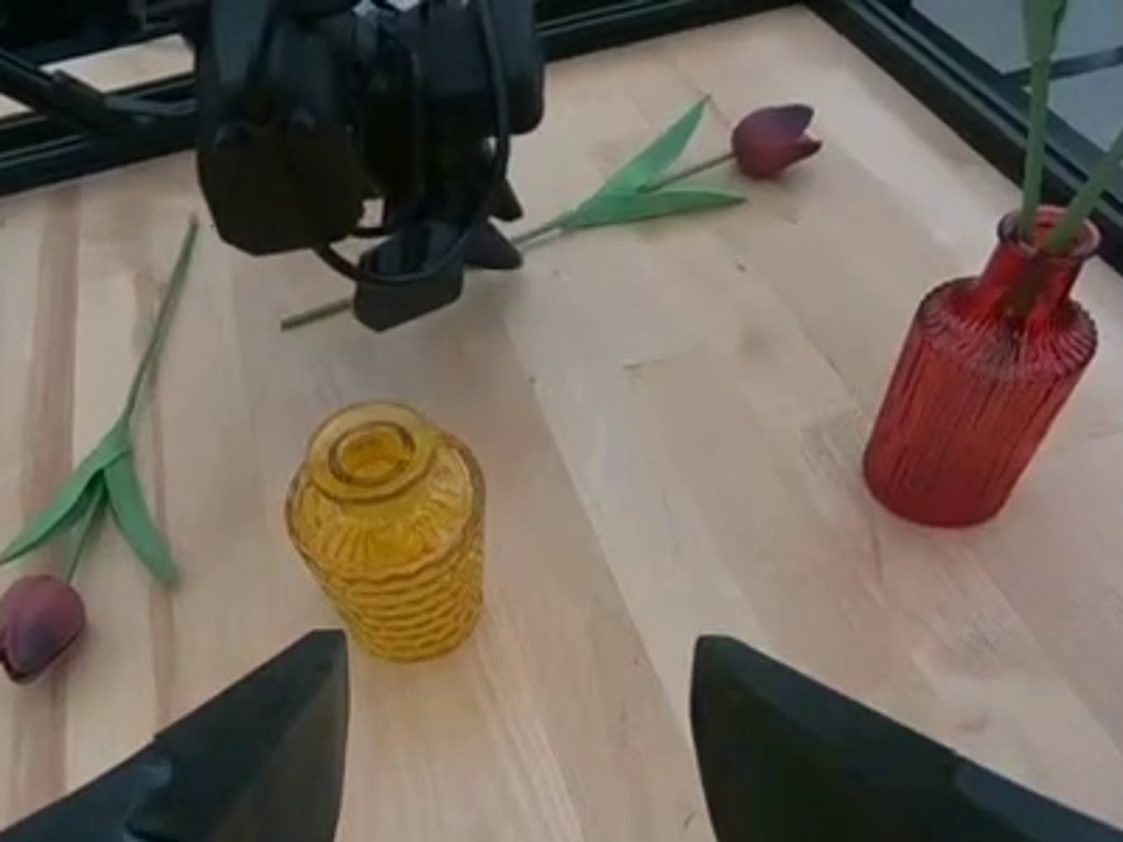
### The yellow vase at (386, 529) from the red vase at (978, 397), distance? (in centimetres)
Just about 21.6 cm.

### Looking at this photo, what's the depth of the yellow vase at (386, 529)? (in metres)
The depth is 0.305 m.

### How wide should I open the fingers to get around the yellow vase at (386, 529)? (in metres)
Roughly 0.068 m.

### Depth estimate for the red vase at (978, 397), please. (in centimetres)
The depth is 32.2 cm.

